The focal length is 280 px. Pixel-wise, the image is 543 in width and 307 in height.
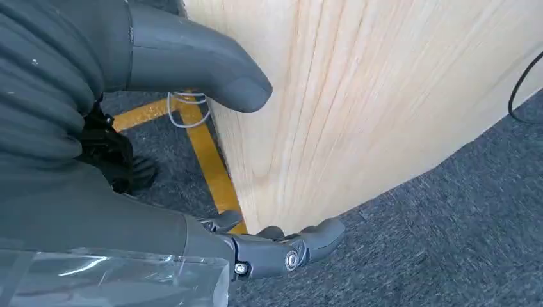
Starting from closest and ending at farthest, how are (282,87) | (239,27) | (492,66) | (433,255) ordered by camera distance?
(239,27)
(282,87)
(492,66)
(433,255)

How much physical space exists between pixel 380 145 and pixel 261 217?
0.580 ft

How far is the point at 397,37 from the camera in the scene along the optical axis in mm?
166

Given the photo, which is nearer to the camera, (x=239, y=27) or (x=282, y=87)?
(x=239, y=27)

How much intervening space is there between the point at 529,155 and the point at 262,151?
870mm

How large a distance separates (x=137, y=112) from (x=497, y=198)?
95.5cm

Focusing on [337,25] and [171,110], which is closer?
[337,25]

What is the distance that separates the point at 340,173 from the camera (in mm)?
364

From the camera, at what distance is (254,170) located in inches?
9.39

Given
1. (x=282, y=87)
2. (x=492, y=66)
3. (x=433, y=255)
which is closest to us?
(x=282, y=87)

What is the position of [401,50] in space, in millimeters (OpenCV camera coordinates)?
(84, -69, 179)

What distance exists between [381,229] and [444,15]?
566 mm

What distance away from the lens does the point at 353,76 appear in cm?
18.1

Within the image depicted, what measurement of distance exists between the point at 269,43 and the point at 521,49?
0.942 ft

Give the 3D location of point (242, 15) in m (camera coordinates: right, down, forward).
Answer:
(-0.012, -0.057, 0.111)

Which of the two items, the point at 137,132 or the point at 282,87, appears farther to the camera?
the point at 137,132

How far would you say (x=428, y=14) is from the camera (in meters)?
0.16

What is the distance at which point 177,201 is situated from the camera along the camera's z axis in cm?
65.4

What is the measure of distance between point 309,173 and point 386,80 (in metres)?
0.14

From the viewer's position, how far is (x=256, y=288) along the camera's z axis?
1.920ft

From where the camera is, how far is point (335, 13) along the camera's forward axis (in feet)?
0.42

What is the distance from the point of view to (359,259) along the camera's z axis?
24.32 inches

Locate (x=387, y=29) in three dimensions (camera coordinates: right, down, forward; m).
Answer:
(0.065, -0.072, 0.156)
